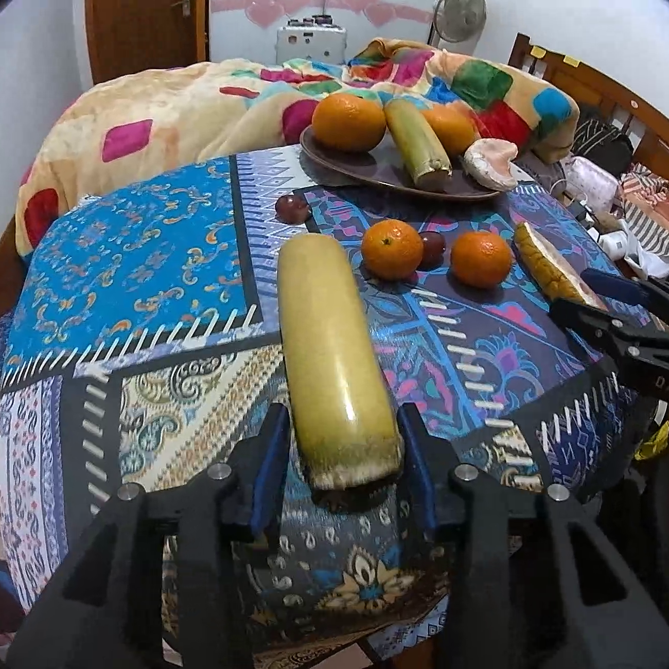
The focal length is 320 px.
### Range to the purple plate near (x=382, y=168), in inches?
9.7 in.

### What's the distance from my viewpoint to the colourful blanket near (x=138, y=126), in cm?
The colourful blanket near (x=138, y=126) sits about 35.6 cm away.

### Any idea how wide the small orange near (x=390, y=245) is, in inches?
Approximately 1.3 in.

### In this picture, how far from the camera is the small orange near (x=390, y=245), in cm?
Somewhere near 15.7 cm.

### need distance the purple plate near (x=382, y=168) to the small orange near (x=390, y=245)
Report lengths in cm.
About 13.2 cm, straight-line.

